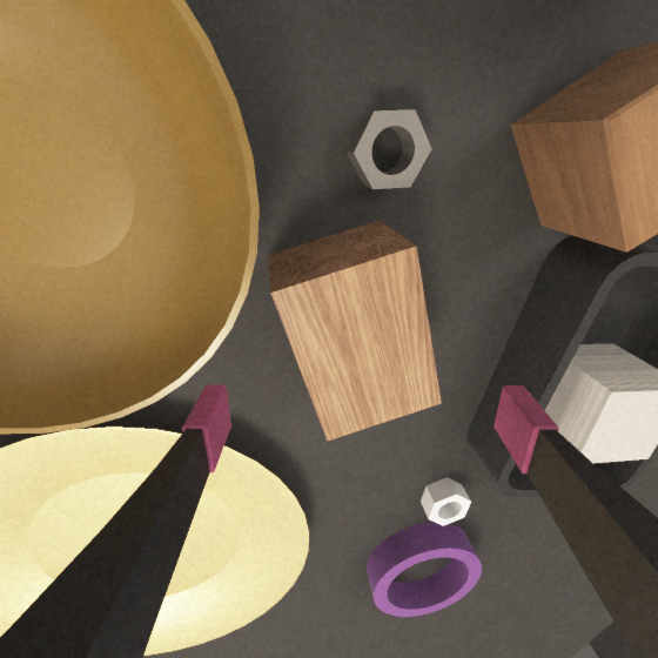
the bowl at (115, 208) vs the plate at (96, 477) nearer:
bowl
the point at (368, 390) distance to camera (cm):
18.3
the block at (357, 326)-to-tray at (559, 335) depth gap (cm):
4.7
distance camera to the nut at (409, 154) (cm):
17.7
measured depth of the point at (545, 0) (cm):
16.8
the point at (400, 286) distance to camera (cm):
16.0
